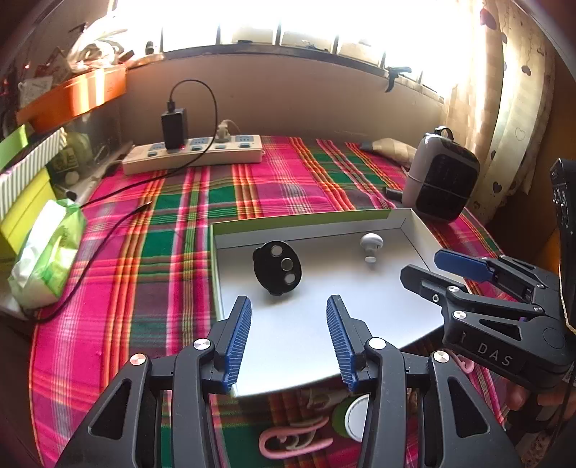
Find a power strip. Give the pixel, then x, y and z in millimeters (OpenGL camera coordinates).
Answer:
[194,153], at (-150, 147, -314)

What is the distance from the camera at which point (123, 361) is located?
4.91 inches

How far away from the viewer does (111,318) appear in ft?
0.479

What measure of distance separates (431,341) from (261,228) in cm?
20.3

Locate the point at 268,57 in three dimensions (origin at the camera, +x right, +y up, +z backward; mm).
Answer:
(-45, 426, -368)

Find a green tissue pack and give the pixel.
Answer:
(47,252)

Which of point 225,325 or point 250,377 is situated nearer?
point 225,325

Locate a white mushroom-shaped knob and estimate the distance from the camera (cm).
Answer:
[372,245], 22.3 cm

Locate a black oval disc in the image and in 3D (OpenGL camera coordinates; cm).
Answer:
[277, 268], at (-0.9, -2.0, -18.5)

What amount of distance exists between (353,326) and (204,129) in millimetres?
537

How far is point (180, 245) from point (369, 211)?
0.208 metres

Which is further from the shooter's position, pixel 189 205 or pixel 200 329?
pixel 189 205

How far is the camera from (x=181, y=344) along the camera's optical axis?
0.148m

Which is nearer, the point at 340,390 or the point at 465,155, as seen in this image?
the point at 340,390

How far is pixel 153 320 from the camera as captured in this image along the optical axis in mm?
155

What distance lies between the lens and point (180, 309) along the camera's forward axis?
168mm

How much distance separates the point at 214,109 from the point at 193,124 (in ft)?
0.200

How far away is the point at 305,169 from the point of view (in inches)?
14.13

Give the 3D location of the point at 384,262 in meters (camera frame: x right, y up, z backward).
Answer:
(0.108, -0.019, -0.231)

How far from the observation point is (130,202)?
0.829ft

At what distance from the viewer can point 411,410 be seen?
11.4 centimetres
